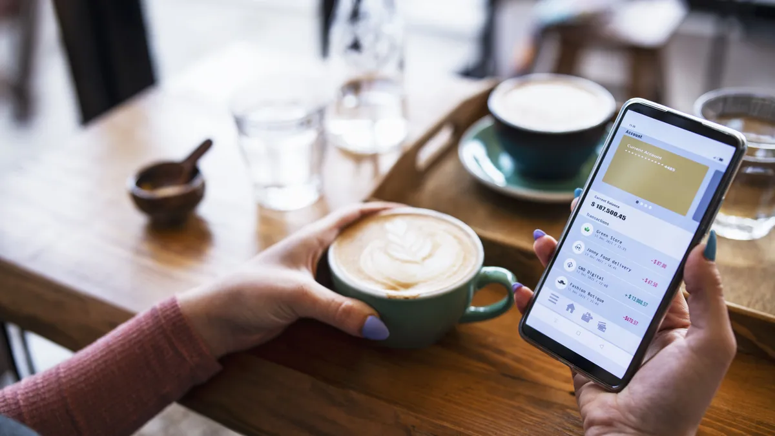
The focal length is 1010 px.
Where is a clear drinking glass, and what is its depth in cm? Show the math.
Position in the image: (282, 141)
Edges: (272, 81), (291, 209)
Apparent span = √((291 - 272)² + (209 - 81)²) = 129 px
Actual span ≈ 10.7 cm
Distance = focal length × actual span / apparent span = 1010 × 10.7 / 129 = 83.8 cm
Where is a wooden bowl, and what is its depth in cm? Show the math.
Position in the image: (166, 196)
Edges: (127, 187), (201, 199)
Apparent span = √((201 - 127)² + (199 - 187)²) = 75 px
Actual span ≈ 6.0 cm
Distance = focal length × actual span / apparent span = 1010 × 6.0 / 75 = 80.8 cm
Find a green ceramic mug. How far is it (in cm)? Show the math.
Position in the image: (429, 304)
Edges: (337, 292), (512, 290)
Apparent span = √((512 - 337)² + (292 - 290)²) = 175 px
Actual span ≈ 11.4 cm
Distance = focal length × actual span / apparent span = 1010 × 11.4 / 175 = 65.8 cm
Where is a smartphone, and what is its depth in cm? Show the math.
Position in the image: (631, 240)
Edges: (568, 363), (691, 117)
Apparent span = √((691 - 568)² + (363 - 117)²) = 275 px
Actual span ≈ 16.7 cm
Distance = focal length × actual span / apparent span = 1010 × 16.7 / 275 = 61.3 cm
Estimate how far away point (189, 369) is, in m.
0.680
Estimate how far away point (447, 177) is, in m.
0.858
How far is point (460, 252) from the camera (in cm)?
68.5
